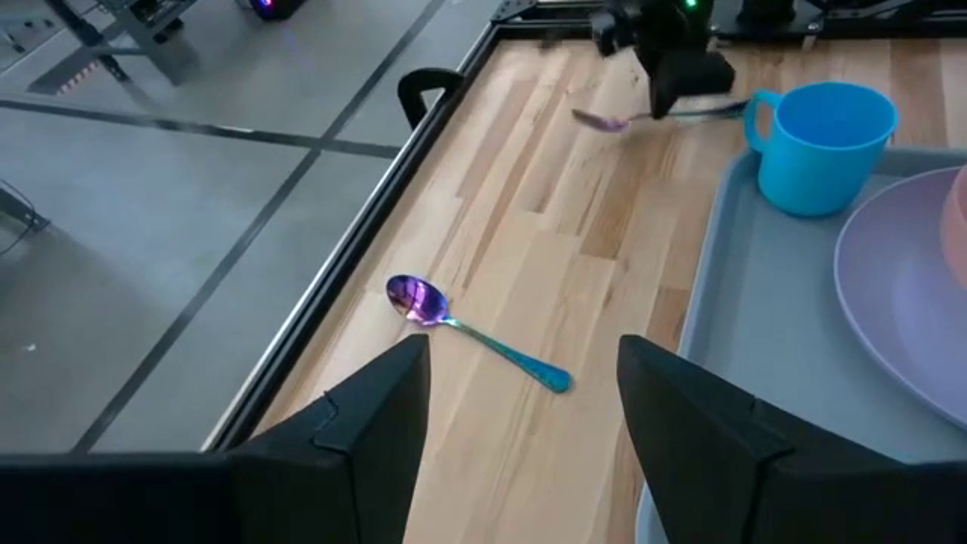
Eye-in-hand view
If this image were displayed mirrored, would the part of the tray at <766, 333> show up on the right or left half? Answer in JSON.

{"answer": "left"}

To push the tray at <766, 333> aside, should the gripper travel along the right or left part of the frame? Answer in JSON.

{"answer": "right"}

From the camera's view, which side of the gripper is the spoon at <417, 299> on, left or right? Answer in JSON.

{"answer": "left"}

